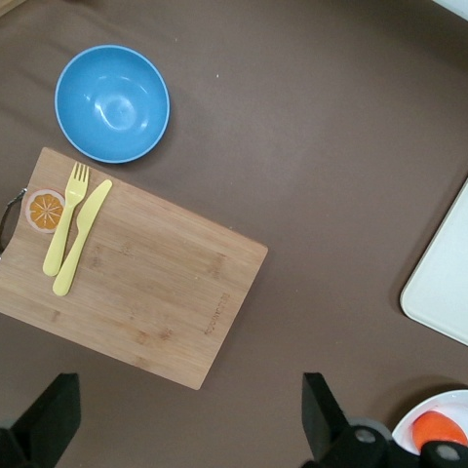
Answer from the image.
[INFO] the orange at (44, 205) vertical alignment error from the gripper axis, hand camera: 76 mm up
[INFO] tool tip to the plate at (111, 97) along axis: 340 mm
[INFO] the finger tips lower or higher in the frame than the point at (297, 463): higher
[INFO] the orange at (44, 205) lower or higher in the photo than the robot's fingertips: higher
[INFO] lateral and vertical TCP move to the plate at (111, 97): 124 mm to the left / 215 mm up
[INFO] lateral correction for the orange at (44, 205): 219 mm to the left
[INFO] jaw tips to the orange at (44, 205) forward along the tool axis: 345 mm
